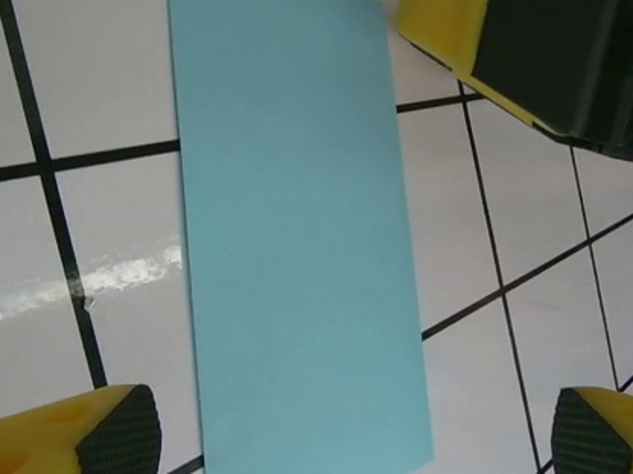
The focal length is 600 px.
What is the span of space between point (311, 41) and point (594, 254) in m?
0.241

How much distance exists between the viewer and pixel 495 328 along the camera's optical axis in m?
0.301

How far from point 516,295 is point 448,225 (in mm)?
65

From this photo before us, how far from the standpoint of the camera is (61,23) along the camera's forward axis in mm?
175

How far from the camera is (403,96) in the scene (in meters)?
0.266

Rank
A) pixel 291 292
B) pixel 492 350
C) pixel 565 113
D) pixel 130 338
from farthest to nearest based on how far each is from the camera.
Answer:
pixel 492 350 → pixel 291 292 → pixel 130 338 → pixel 565 113

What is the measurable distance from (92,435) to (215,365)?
0.127 m

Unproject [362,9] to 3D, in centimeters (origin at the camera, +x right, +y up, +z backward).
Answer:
(2.0, 9.8, -25.2)

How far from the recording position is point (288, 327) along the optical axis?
22.1cm

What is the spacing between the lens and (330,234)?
0.236 m

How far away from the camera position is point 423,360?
0.872 ft

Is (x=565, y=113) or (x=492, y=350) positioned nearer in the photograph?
(x=565, y=113)

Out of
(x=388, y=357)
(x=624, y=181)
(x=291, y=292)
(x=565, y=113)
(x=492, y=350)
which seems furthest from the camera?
(x=624, y=181)

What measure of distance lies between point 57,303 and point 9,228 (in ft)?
0.079

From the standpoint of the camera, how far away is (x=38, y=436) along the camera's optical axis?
0.251 ft

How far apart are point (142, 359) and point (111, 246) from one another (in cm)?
3.5

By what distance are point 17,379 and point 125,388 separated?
9.3 cm

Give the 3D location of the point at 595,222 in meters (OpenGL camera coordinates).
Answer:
(0.178, 0.009, -0.375)

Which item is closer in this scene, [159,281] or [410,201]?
[159,281]

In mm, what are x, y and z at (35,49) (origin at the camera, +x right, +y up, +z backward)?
(-79, 53, -170)

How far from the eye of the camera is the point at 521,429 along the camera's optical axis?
1.017 feet

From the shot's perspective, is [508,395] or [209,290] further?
[508,395]

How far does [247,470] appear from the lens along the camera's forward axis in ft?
0.683
